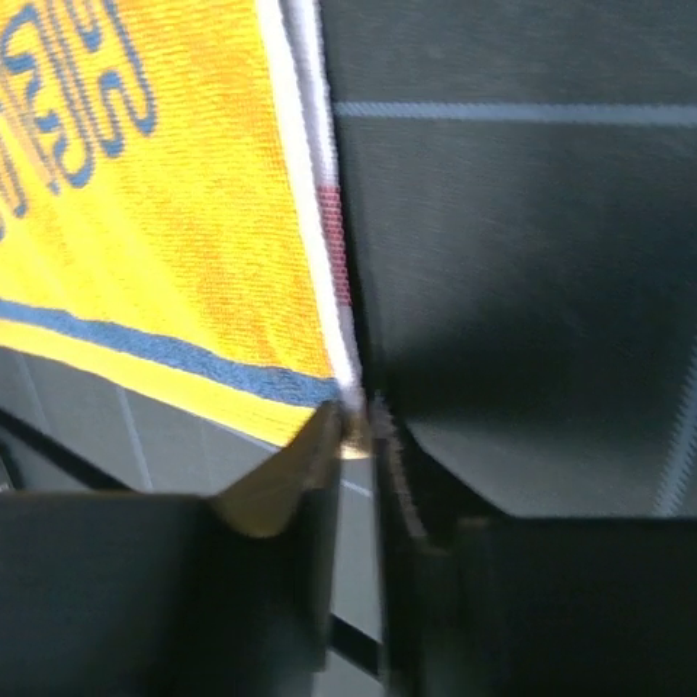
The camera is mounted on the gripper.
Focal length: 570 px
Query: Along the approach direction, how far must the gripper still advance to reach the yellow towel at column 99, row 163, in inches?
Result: 2.6 in
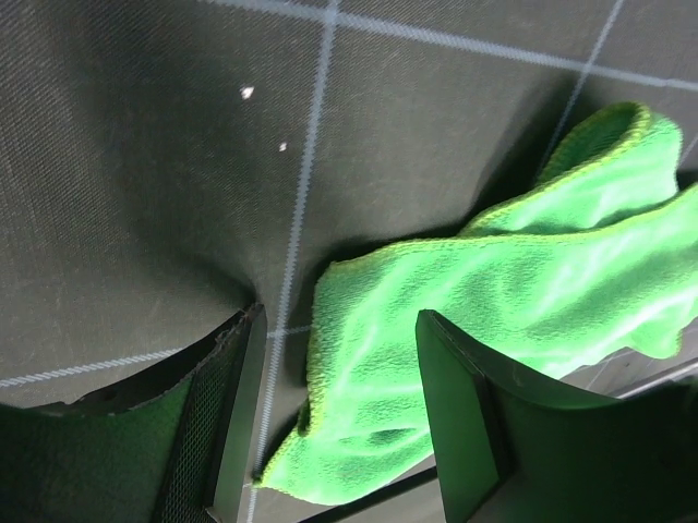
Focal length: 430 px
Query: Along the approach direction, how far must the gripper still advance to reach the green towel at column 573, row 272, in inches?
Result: 1.3 in
